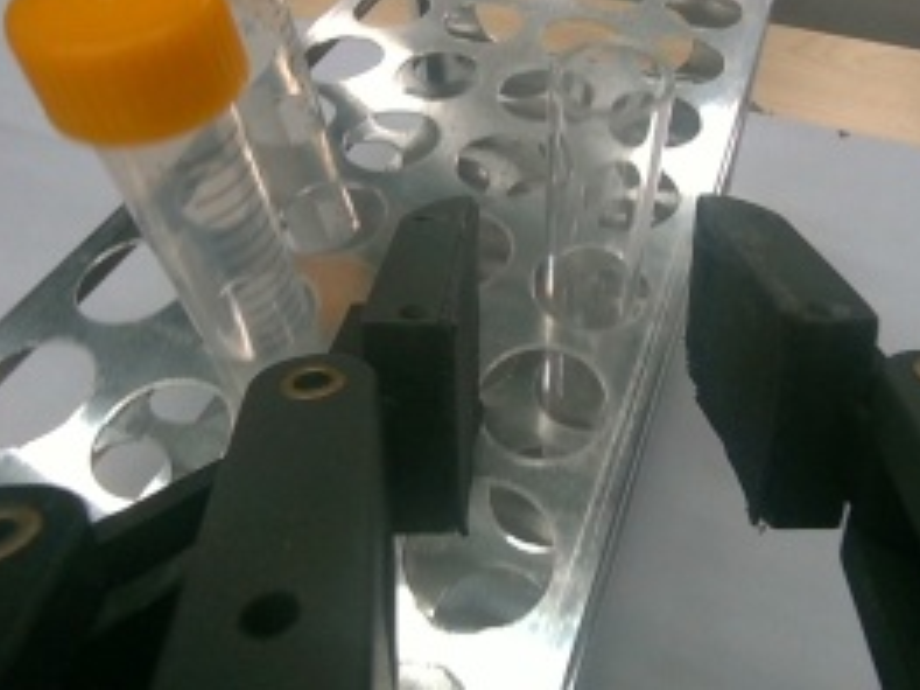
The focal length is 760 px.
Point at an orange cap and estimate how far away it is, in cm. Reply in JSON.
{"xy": [120, 33], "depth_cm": 7.2}
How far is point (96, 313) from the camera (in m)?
0.215
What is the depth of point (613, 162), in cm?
9.4
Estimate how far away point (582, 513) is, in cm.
8.7
